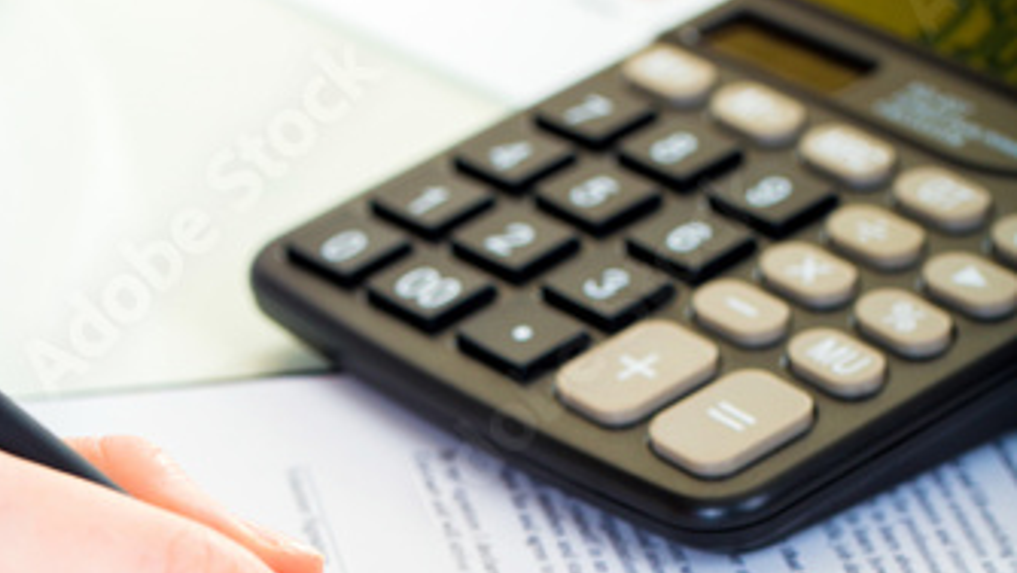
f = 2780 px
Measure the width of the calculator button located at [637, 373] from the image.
1.3 centimetres
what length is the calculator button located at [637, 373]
2.6 centimetres
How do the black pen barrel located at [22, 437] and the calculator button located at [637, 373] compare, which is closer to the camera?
the black pen barrel
